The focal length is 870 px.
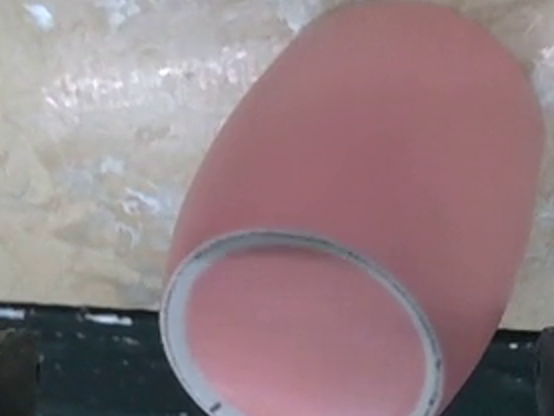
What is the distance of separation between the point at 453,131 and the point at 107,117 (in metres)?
0.132

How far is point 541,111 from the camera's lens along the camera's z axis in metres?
0.235

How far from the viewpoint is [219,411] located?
0.595ft

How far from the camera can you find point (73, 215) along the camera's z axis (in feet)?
0.990

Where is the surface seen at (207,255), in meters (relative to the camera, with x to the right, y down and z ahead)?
(-0.013, 0.009, 0.163)

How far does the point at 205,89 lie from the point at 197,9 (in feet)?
0.080

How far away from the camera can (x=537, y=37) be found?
227 millimetres

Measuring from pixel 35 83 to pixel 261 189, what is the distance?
0.467 feet

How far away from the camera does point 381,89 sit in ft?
0.615

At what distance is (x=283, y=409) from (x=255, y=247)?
0.038 meters

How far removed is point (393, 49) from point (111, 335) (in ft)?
0.553

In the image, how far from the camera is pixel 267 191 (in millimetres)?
164

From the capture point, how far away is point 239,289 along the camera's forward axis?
166 millimetres

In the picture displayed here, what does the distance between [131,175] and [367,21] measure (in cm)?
10.3

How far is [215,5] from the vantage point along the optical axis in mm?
250

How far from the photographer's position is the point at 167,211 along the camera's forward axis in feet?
0.949

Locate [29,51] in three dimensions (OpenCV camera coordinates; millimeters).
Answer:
(-78, -49, 275)

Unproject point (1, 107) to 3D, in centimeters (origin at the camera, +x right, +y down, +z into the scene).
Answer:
(-9.1, -3.3, 28.9)
